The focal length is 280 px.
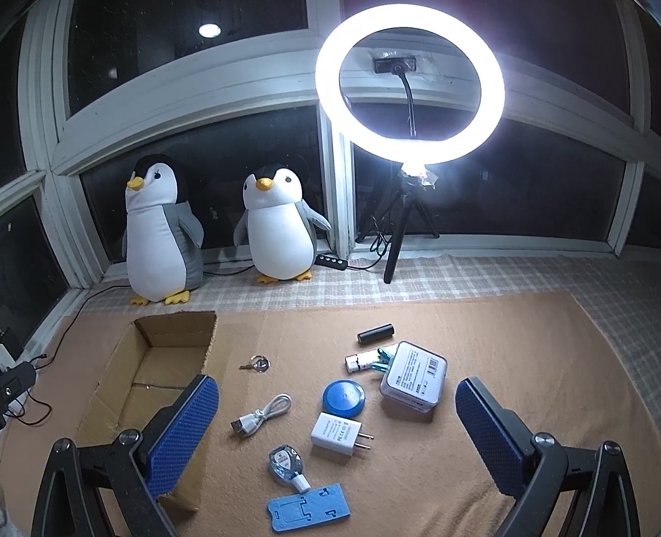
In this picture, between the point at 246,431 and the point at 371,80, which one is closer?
the point at 246,431

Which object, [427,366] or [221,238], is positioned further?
[221,238]

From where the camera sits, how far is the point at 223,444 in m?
0.263

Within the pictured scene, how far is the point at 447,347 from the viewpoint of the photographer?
36.6cm

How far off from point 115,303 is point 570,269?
1111mm

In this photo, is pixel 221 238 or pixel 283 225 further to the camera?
pixel 221 238

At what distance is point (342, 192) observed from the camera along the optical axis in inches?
20.40

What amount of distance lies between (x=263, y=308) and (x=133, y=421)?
0.942ft

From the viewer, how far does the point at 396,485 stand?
0.215 metres

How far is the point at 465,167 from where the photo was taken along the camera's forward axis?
0.528 meters

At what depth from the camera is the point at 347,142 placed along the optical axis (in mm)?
472

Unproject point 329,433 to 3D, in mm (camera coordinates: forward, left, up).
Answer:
(254, 2, -169)

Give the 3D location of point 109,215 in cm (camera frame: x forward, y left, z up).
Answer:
(57.3, 58.6, 15.9)

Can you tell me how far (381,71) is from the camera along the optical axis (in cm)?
36.9

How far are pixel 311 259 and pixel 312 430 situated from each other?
1.042 feet

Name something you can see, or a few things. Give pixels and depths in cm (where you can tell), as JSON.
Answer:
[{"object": "tan mat", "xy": [540, 345], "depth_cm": 34.1}, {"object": "ring", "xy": [256, 364]}]

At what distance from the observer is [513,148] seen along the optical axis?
0.489m

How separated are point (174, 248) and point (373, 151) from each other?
0.399m
